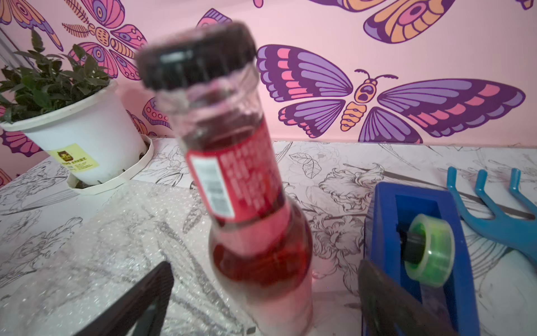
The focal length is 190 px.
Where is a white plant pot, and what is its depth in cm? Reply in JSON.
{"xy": [88, 134], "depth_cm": 31.4}
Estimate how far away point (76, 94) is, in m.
0.294
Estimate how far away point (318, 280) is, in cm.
19.4
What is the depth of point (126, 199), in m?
0.329
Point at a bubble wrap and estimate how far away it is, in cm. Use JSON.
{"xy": [150, 226], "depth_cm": 27.9}
